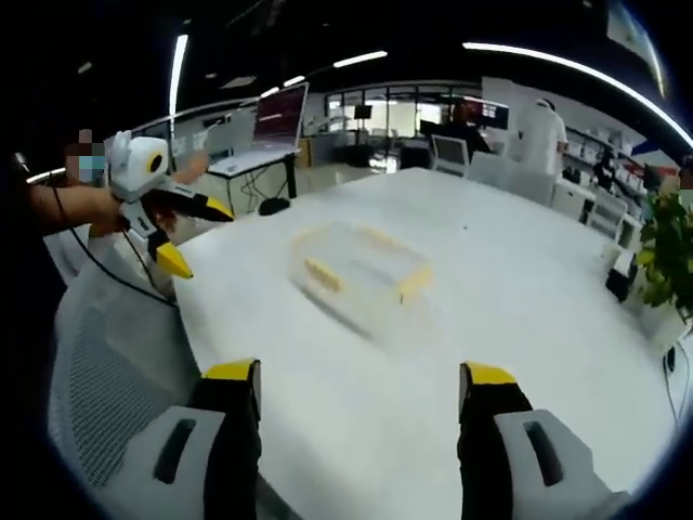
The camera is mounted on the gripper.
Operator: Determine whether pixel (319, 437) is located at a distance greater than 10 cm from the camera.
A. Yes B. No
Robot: A
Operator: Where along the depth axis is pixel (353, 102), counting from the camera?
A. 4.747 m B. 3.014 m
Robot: A
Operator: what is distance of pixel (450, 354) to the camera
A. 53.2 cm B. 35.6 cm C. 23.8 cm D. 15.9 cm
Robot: C
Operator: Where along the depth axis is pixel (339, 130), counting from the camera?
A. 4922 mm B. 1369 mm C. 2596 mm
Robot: A
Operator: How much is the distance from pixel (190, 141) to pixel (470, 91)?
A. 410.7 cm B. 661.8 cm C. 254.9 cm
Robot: B
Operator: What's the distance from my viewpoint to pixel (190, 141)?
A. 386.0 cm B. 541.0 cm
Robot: A
